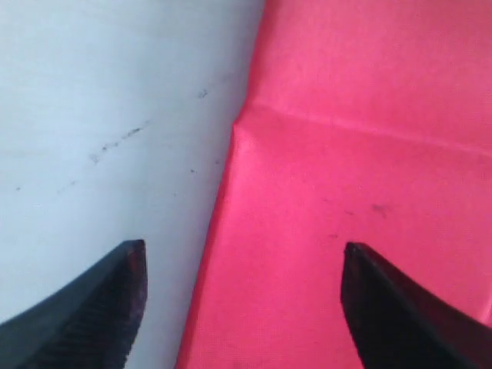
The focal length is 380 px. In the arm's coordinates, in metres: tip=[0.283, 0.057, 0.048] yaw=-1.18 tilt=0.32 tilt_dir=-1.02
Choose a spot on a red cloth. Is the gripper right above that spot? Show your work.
Red cloth: at (347, 153)
Spot straight below the gripper: (206, 198)
Gap right in the picture ~ 0.073 m
Gap up in the picture ~ 0.015 m
Picture right, in the arm's axes = (cos(yaw), sin(yaw)) = (cos(-1.18), sin(-1.18)) = (0.381, -0.925)
Picture up, in the arm's axes = (-sin(yaw), cos(yaw)) = (0.925, 0.381)
Move = gap right * picture right + gap up * picture up = 0.073 * (0.381, -0.925) + 0.015 * (0.925, 0.381) = (0.042, -0.062) m
Goal = tip + move = (0.283, 0.057) + (0.042, -0.062) = (0.325, -0.005) m
Length of the move = sqrt(0.042**2 + (-0.062)**2) = 0.075 m
Lined up (within 0.02 m)? 0.075 >= 0.02, so no
